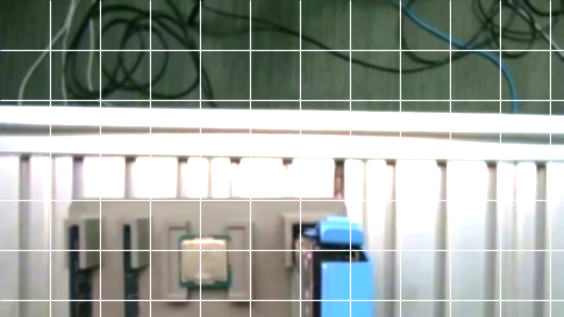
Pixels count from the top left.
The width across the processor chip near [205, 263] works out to 0.04 m.
